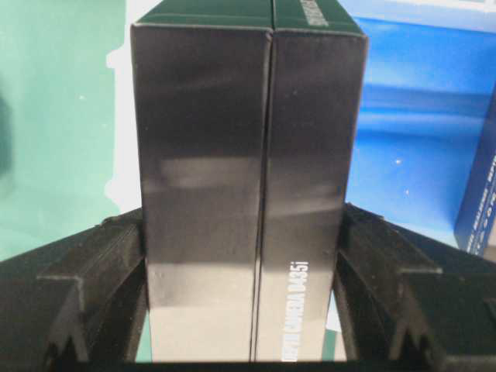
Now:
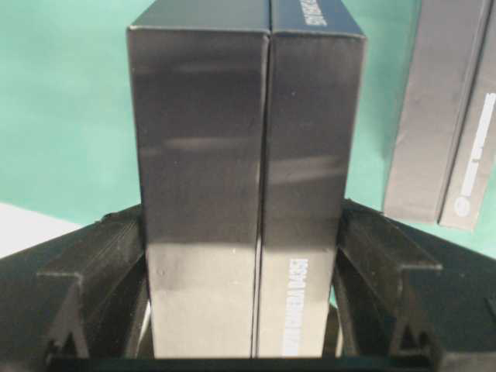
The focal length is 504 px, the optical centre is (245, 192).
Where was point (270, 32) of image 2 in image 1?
moved
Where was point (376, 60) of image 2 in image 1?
hidden
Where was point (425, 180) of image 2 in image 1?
out of view
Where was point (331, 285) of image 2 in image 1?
moved
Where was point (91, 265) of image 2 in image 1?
on the gripper
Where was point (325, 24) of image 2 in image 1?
moved
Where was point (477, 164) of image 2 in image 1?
out of view
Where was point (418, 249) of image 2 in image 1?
on the gripper
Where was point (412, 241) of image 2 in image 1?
on the gripper
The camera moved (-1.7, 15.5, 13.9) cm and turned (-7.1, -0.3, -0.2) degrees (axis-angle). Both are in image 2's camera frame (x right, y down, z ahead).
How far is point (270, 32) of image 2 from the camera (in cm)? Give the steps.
Match in image 1: it moved, so can't triangulate
Depth by eye ≈ 11.0 cm
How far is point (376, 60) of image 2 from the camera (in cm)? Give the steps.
Match in image 1: hidden, so can't triangulate
Depth by eye ≈ 35.1 cm
